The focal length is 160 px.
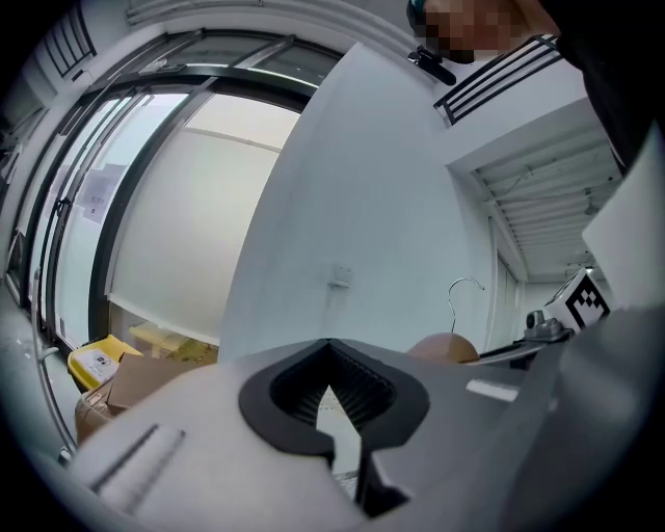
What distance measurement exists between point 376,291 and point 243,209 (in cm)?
83.4

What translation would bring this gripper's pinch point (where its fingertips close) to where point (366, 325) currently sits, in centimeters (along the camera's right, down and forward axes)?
(14.3, 20.5, 52.0)

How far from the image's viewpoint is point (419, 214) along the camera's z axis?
82.2 cm

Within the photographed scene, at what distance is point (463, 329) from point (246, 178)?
74.57 inches

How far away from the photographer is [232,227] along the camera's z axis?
30.48 inches

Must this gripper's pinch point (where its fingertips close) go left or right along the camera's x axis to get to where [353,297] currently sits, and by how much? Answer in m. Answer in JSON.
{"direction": "right", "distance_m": 0.085}

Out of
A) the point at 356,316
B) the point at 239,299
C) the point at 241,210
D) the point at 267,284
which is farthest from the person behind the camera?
the point at 241,210

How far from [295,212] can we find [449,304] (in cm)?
108.5

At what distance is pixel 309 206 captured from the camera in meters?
0.58

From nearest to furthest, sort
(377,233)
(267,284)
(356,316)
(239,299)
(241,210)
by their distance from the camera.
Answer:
(239,299)
(267,284)
(356,316)
(377,233)
(241,210)

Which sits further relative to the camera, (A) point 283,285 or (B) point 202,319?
(B) point 202,319

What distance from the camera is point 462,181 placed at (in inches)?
45.86

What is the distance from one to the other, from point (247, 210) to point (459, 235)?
150.7cm

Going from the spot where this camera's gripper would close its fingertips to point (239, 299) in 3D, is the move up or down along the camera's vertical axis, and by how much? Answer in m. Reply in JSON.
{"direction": "down", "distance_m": 0.058}

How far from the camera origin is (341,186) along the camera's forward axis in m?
0.64

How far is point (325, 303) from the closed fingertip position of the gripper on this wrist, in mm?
475

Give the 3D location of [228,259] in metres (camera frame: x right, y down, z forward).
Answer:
(-0.551, -0.030, 0.755)

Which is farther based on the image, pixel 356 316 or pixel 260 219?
pixel 356 316

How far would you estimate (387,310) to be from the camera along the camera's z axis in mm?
676

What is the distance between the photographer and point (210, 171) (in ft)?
2.42

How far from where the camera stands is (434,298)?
2.693 feet

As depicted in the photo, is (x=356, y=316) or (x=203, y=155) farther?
(x=203, y=155)

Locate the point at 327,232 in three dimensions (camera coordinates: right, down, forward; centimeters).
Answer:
(-1.1, -12.7, 60.0)

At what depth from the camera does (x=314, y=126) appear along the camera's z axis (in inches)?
24.07

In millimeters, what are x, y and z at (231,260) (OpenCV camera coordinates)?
(-535, -25, 762)

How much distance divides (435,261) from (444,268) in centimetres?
10.9

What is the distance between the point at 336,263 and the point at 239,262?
1.100ft
